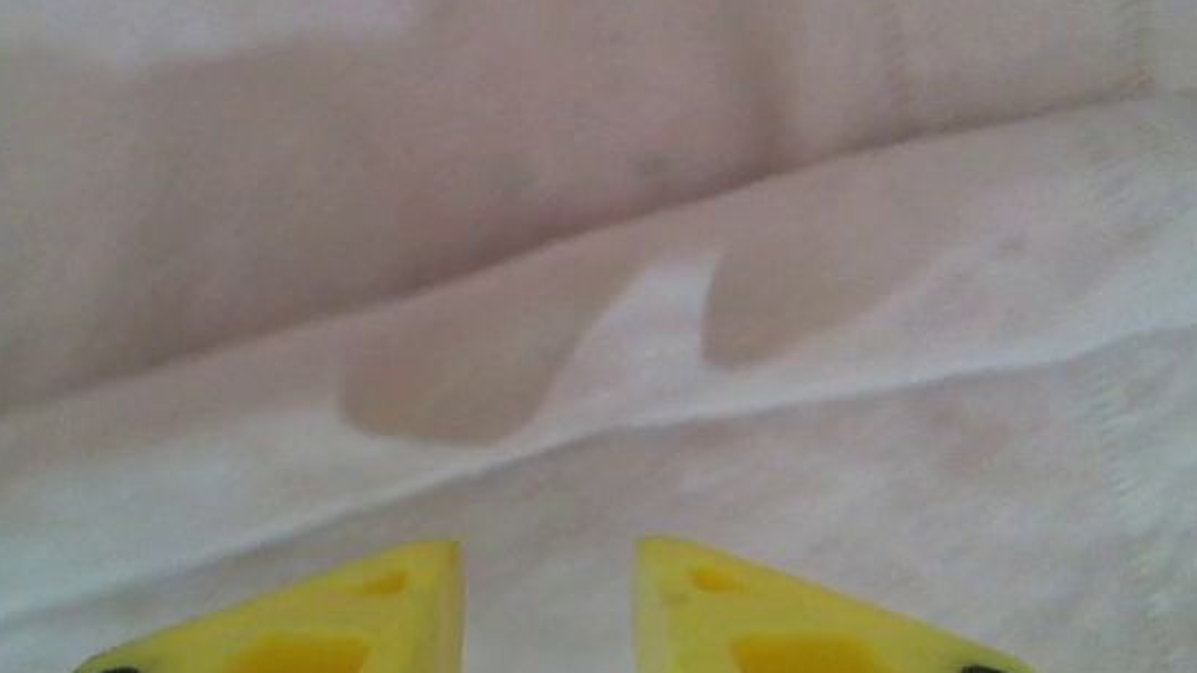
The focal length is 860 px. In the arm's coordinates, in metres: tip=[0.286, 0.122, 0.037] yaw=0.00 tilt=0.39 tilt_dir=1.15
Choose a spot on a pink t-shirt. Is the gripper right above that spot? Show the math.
Pink t-shirt: pixel (496, 62)
Spot straight below the gripper: (523, 496)
Error right in the image ~ -0.004 m
Error up in the image ~ 0.057 m
Image right, in the arm's axes = (cos(yaw), sin(yaw)) = (cos(0.00), sin(0.00)) = (1.000, 0.000)
Image up, in the arm's axes = (-sin(yaw), cos(yaw)) = (0.000, 1.000)
Move = error right * image right + error up * image up = -0.004 * (1.000, 0.000) + 0.057 * (0.000, 1.000) = (-0.004, 0.057) m
Goal = tip + move = (0.286, 0.122) + (-0.004, 0.057) = (0.282, 0.179) m
Distance to move = sqrt((-0.004)**2 + 0.057**2) = 0.057 m
Lined up (within 0.02 m)? 0.057 >= 0.02, so no
